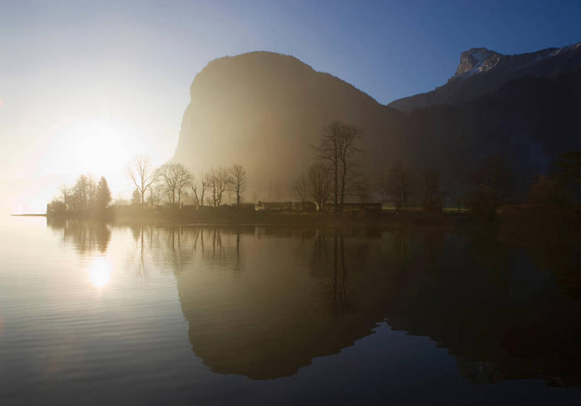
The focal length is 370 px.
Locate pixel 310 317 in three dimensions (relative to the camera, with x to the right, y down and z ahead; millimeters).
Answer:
(504, 2917, 9461)

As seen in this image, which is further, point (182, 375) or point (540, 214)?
point (540, 214)

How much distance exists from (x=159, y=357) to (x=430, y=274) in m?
11.7

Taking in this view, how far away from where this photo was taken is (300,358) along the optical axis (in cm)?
701

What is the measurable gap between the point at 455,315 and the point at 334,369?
4.78 metres

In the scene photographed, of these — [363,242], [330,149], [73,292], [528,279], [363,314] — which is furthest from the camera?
[330,149]

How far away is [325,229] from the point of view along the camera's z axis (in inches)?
1869

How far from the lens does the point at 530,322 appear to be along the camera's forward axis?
919 cm

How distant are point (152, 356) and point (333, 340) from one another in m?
3.62

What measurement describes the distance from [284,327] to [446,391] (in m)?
3.86

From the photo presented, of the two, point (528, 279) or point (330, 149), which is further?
point (330, 149)

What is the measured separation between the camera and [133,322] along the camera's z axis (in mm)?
8977

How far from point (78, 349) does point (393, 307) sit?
780 centimetres

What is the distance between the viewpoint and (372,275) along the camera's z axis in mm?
15117

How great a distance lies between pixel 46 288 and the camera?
41.3 ft

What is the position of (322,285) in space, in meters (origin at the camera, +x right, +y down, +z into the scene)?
(1.13, 2.93, 13.25)

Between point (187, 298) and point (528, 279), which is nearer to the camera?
point (187, 298)

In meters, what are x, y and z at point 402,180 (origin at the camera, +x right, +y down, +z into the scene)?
(22.57, -4.57, 75.06)

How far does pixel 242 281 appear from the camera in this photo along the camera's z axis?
45.4ft

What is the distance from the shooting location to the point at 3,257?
803 inches

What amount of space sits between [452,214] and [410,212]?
7471 millimetres

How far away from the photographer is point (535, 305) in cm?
1064

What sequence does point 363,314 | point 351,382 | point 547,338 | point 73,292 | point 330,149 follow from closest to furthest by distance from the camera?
point 351,382
point 547,338
point 363,314
point 73,292
point 330,149
